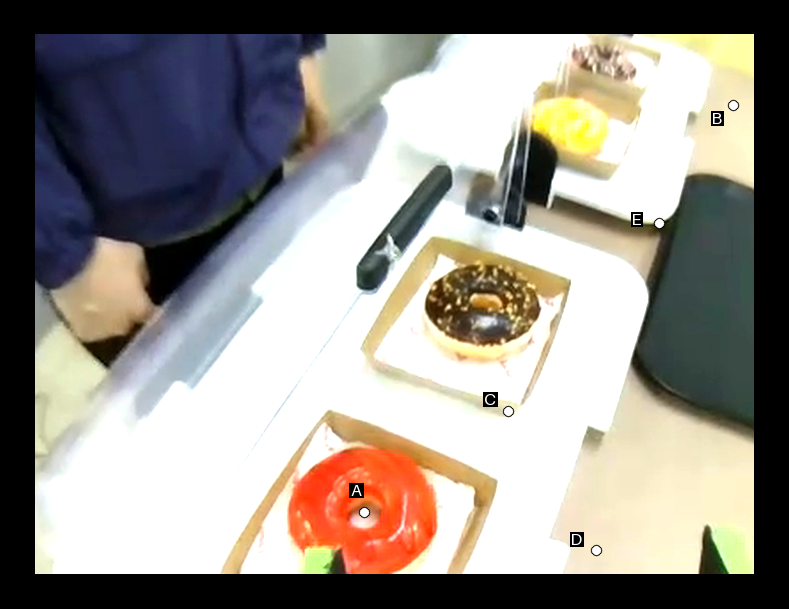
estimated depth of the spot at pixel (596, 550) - 0.402 metres
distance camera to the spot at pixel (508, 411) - 0.466 metres
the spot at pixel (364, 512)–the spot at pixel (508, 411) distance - 0.135 metres
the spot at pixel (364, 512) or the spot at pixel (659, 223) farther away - The spot at pixel (659, 223)
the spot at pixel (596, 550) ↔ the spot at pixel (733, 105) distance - 0.726 metres
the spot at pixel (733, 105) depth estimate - 0.827 metres
